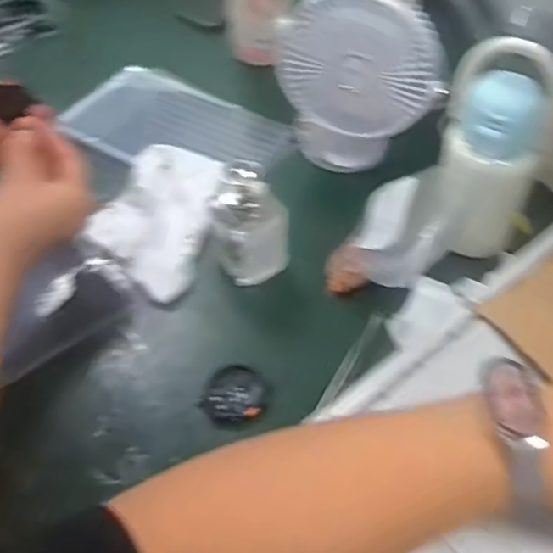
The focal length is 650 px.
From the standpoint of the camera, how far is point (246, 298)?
60.6cm

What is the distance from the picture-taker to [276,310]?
59.8cm

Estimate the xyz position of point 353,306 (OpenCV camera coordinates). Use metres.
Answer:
(0.072, 0.026, 0.589)

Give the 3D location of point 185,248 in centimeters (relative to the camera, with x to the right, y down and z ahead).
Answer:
(-8.2, -2.8, 62.7)

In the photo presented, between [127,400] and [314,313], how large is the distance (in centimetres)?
17.0

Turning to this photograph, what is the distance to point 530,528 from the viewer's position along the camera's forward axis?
0.33 metres

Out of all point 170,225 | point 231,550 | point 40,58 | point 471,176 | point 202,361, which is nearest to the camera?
point 231,550

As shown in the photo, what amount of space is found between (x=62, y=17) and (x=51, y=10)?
0.58 inches

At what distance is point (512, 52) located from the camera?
0.48 metres

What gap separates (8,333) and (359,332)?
286 millimetres

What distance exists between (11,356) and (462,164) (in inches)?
15.63

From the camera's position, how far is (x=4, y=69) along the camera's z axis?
80.7cm

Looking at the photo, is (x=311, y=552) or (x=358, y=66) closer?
(x=311, y=552)

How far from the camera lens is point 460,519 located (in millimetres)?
290

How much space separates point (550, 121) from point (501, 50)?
71 mm

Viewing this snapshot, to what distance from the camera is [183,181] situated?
68.9cm

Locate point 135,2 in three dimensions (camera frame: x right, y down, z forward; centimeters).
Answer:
(-19.5, -39.1, 93.6)

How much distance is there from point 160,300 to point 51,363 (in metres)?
0.10

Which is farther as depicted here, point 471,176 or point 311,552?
point 471,176

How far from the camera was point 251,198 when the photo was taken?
56.1cm

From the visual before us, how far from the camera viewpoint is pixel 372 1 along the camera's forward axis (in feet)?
1.84

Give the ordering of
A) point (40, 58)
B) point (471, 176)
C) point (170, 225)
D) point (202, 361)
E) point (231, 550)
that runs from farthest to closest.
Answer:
point (40, 58), point (170, 225), point (202, 361), point (471, 176), point (231, 550)

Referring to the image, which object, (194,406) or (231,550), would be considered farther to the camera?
(194,406)
